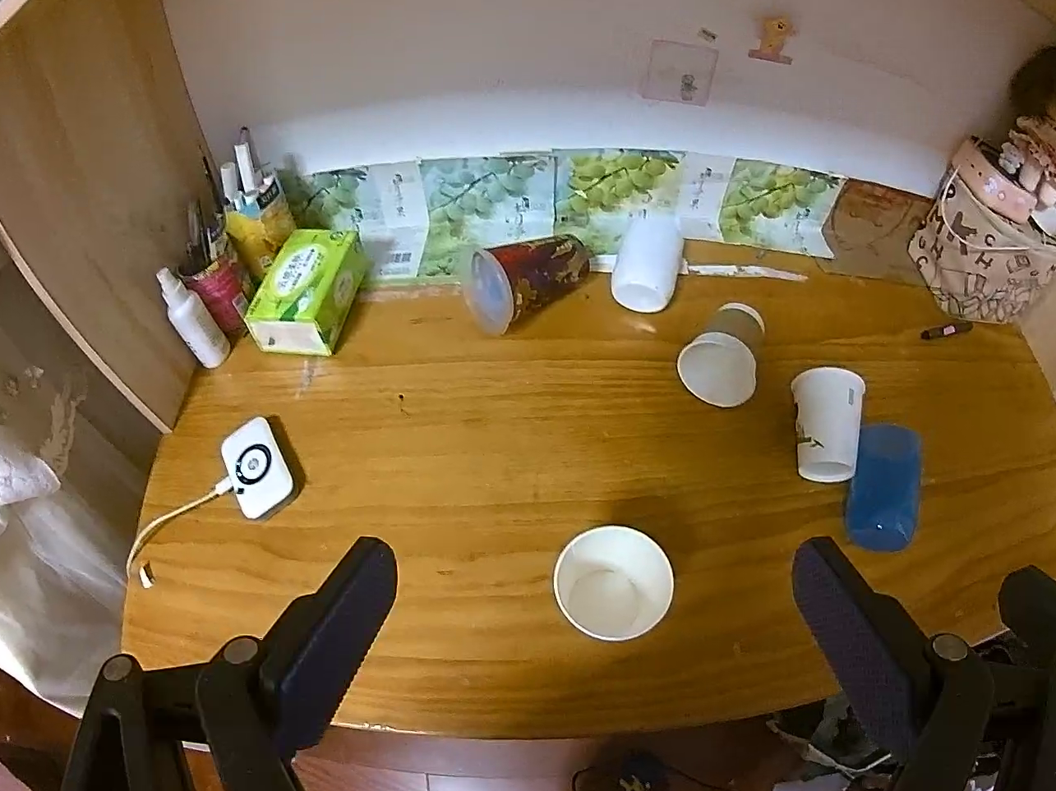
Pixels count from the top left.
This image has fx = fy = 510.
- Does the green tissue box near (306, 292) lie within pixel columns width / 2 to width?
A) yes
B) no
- B
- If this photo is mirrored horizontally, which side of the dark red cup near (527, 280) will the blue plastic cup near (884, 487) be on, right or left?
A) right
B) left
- B
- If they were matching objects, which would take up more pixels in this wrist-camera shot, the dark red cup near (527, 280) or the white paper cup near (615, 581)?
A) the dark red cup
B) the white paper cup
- B
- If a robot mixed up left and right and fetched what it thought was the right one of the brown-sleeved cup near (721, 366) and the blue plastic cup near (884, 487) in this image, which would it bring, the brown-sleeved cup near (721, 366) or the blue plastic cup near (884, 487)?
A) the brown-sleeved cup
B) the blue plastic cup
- A
